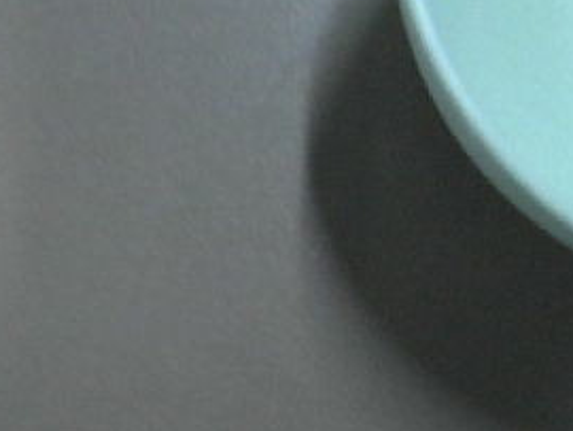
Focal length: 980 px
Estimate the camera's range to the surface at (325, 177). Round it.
It's 21 cm away.
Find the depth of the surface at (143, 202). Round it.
It's about 21 cm away.
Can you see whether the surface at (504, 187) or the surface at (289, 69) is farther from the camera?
The surface at (289, 69), by depth.
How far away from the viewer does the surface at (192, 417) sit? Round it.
The surface at (192, 417) sits about 20 cm away.
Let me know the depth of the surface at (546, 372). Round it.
Roughly 20 cm from the viewpoint.
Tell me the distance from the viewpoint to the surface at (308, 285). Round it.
The surface at (308, 285) sits about 20 cm away.
